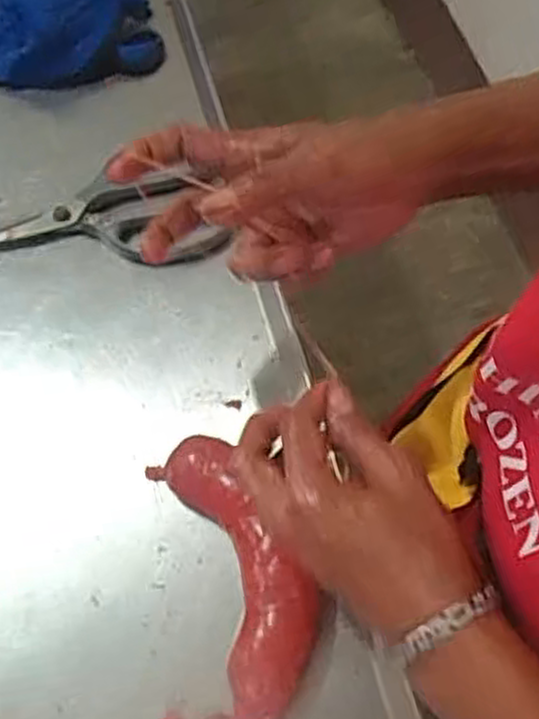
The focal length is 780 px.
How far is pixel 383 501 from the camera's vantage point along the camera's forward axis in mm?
352

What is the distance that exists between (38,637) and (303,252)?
26.4 cm

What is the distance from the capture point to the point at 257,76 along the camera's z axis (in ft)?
5.861

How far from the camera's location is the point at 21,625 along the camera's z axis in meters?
0.444

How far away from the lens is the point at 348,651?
42.0 centimetres

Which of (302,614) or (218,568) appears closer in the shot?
(302,614)

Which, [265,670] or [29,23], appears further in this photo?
[29,23]

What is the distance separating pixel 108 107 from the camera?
2.161 feet

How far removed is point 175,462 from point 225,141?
0.192m

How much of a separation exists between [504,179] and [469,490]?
0.167m

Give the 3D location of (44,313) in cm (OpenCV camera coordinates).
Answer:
(-16.1, -3.3, 55.1)

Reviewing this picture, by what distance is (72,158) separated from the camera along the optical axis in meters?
0.615

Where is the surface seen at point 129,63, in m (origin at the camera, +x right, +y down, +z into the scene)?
(-0.121, -0.255, 0.665)

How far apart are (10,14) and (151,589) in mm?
486

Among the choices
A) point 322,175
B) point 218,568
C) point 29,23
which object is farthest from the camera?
point 29,23

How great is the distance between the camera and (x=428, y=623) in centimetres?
33.2

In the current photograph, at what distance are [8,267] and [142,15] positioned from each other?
11.02 inches

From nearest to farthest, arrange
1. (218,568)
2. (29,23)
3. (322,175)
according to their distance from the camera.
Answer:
1. (322,175)
2. (218,568)
3. (29,23)

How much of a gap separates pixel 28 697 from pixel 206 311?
0.888 ft

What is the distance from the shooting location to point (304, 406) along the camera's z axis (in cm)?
39.7

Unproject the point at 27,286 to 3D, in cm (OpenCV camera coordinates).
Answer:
(-17.5, -5.3, 55.7)

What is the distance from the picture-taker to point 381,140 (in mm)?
392
